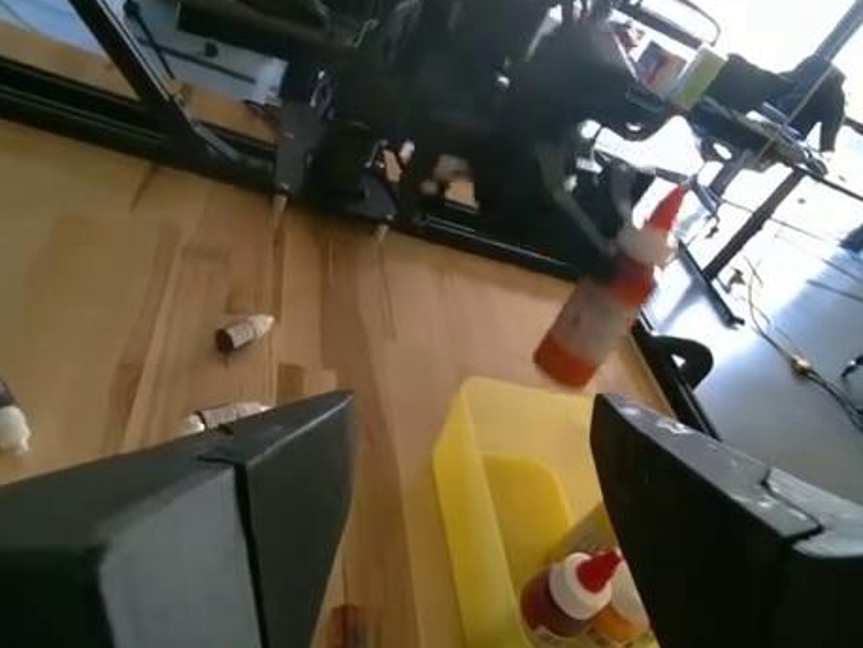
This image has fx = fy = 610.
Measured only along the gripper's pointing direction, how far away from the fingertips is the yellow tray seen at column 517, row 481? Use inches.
11.5 inches

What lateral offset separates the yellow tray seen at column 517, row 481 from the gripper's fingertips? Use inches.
Right 2.3 inches

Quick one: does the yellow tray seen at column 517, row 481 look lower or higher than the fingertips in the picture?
Lower

